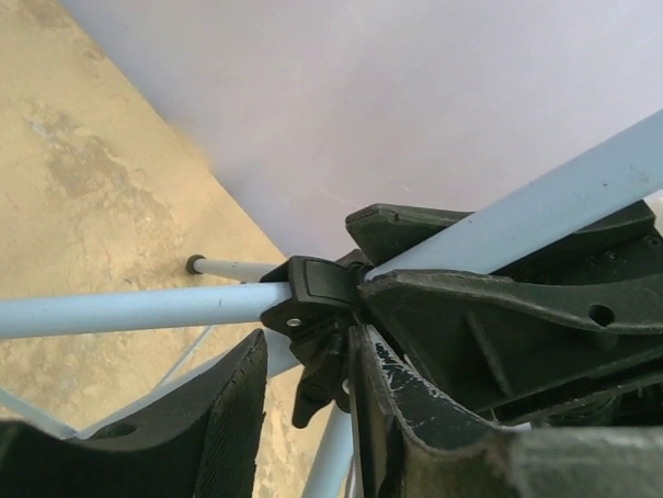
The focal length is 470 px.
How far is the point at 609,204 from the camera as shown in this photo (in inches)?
4.86

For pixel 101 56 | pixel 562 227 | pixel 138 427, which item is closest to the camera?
pixel 138 427

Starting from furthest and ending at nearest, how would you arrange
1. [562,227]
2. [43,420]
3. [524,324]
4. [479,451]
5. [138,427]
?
[43,420], [524,324], [562,227], [138,427], [479,451]

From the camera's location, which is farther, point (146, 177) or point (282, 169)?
point (282, 169)

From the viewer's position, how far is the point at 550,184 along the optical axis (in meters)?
0.130

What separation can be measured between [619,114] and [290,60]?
1.159ft

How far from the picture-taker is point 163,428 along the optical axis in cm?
7.3

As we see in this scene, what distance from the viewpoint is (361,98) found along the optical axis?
52.7cm

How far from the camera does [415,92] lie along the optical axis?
51.2cm

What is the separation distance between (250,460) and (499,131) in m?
0.494

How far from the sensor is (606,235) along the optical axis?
0.177 meters

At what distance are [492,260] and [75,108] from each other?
0.446 meters

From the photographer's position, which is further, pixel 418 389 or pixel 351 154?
pixel 351 154

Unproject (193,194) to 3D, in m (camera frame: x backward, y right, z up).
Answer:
(-0.527, -0.153, 0.060)

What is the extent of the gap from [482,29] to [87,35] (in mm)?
424

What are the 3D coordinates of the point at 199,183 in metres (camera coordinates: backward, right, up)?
(-0.546, -0.151, 0.075)

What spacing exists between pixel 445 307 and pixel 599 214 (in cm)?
5.0

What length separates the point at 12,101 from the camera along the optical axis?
0.397 metres

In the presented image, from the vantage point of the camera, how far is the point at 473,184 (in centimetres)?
55.0

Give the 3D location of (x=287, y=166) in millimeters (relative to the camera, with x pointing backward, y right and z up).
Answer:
(-587, -54, 102)

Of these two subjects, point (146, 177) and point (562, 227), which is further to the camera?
point (146, 177)

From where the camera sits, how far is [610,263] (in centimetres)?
18.0

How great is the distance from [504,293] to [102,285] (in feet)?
1.108
